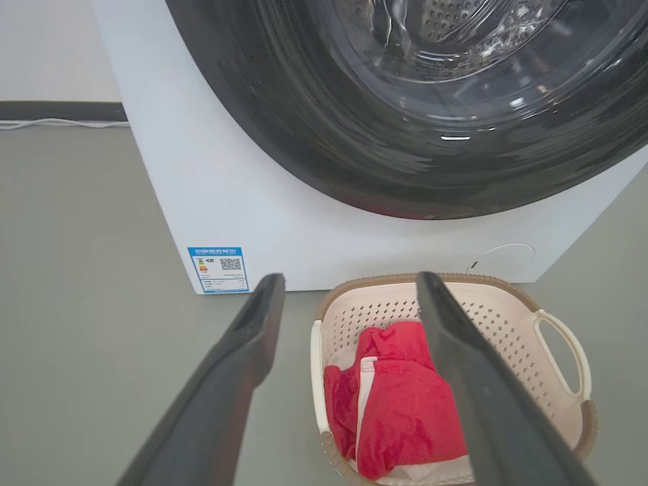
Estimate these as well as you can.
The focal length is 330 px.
Let me know the depth of pixel <204, 297>.
58.0 centimeters
Let me know the depth of pixel <366, 401>.
42.3 centimeters
Let me know the depth of pixel <514, 318>.
45.2 centimeters
Let me know the depth of pixel <246, 171>.
39.2 centimeters
